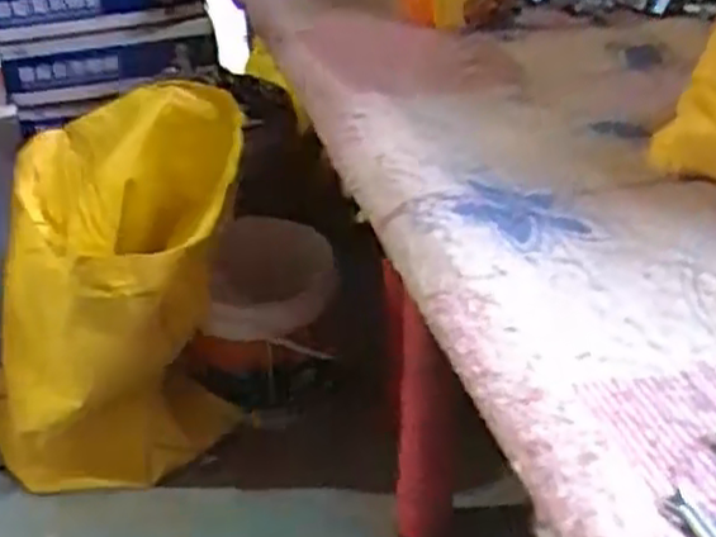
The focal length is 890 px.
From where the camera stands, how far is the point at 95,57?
5.277 ft

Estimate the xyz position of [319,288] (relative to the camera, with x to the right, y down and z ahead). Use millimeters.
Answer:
(-47, 24, 1100)

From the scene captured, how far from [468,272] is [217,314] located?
0.600m

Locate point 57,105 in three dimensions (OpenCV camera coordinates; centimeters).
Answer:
(-54.4, -29.5, 162.4)

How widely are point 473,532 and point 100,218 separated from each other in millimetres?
558

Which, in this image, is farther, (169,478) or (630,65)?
(169,478)

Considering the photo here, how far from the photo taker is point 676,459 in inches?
15.26

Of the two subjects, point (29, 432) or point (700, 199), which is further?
point (29, 432)

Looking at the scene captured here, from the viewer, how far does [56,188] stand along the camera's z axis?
3.250 ft

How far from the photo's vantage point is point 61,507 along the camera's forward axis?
3.409 feet

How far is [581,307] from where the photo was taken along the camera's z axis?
0.489 metres

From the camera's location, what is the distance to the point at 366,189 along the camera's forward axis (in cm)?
62.5

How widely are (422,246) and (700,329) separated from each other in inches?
6.42

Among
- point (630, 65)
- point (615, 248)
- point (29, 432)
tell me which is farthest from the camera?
point (29, 432)

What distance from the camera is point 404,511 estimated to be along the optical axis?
1053 millimetres

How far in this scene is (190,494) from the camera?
1.040m

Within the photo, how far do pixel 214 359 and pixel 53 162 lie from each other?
28.6 cm

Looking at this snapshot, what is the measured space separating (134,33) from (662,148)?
3.876ft

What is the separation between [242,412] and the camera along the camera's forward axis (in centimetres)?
106.4

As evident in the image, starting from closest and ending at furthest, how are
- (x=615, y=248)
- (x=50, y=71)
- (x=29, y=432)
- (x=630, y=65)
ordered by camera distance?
1. (x=615, y=248)
2. (x=630, y=65)
3. (x=29, y=432)
4. (x=50, y=71)

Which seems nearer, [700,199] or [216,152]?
[700,199]

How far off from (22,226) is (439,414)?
477 millimetres

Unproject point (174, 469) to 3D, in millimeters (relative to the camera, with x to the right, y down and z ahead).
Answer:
(-212, 231, 1029)
